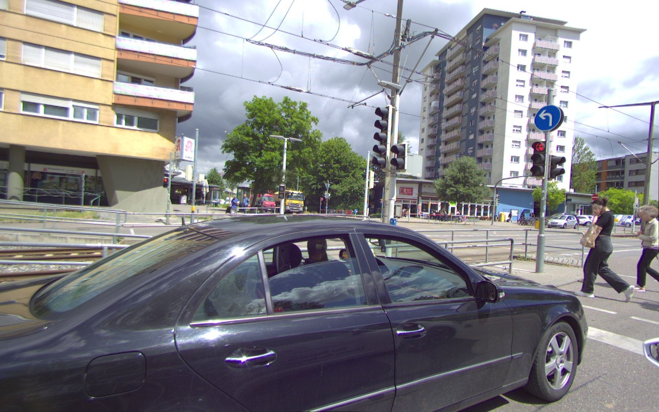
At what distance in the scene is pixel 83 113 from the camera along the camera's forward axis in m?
21.1

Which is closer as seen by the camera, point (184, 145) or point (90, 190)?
point (184, 145)

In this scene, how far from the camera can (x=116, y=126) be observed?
21851 millimetres

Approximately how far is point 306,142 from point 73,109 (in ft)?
59.2

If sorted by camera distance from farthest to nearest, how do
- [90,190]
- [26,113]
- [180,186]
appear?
[180,186] → [90,190] → [26,113]

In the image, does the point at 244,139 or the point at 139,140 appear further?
the point at 244,139

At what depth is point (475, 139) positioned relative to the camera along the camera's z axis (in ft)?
230

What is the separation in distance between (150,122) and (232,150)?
329 inches

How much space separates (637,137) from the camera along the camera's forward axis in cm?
2507

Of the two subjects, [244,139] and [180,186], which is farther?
[180,186]

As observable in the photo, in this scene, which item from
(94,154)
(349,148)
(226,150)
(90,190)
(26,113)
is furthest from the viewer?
(349,148)

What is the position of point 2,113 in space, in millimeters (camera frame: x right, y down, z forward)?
(-18841, -5197, 19324)

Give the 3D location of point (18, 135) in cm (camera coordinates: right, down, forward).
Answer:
(-1827, -408, 1968)

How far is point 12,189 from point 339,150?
177 feet

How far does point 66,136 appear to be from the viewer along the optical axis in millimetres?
20713

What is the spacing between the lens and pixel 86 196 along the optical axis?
24.7 metres

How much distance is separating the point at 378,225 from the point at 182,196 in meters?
49.1

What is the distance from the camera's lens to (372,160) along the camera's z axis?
24.7 ft

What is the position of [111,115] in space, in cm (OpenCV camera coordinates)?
(-1422, -575, 2176)

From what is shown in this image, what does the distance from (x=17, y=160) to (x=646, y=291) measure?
2900cm

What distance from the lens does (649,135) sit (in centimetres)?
2452

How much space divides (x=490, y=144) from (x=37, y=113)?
68254mm

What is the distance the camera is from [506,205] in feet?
198
